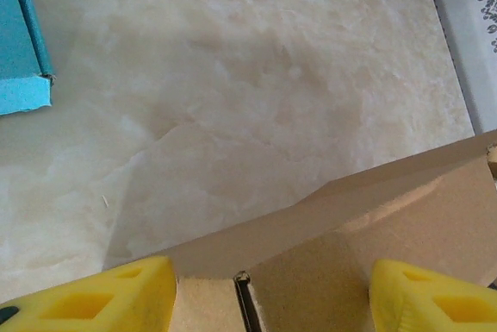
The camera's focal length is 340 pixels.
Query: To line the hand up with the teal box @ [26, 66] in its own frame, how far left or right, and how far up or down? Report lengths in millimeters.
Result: Move the gripper 119 millimeters to the left and 38 millimeters up.
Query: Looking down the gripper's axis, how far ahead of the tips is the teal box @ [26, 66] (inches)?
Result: The teal box @ [26, 66]: 3.7 inches.
